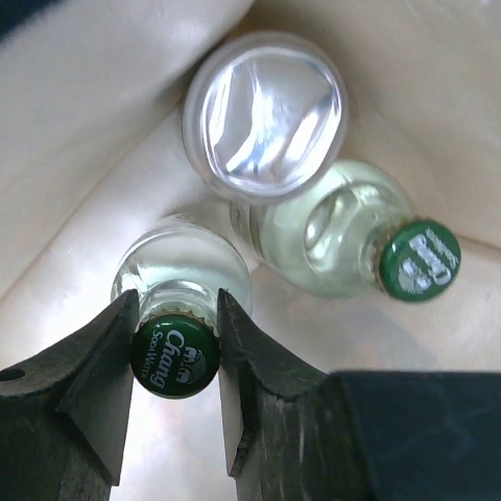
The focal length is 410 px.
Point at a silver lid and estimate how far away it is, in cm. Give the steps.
Location: (265, 112)
Edge pixels: (265, 32), (265, 203)
Apparent span = 203 - 32 = 171 px
Physical span: about 5.3 cm
Depth = focal length * physical span / apparent span = 410 * 5.3 / 171 = 12.7 cm
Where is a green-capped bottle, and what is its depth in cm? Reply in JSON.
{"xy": [349, 237], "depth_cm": 14.4}
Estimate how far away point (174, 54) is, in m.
0.109
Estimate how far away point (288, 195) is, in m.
0.142
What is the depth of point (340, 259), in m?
0.149
